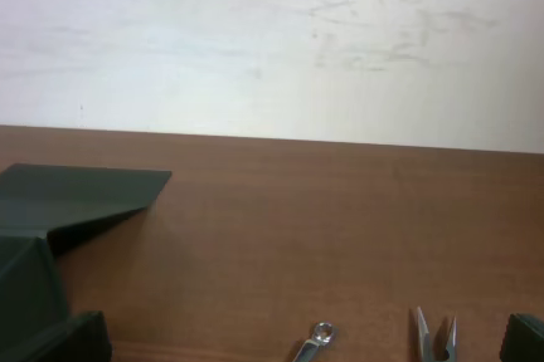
Going 0.3 metres along the direction the fingers point: short of the wrench still? -> no
Side offset from my fingertips to the wrench? -> Probably 0.014 metres to the right.
To aim straight at the wrench, how far up or down in the tool frame should the gripper travel? -> About 0.161 metres down.
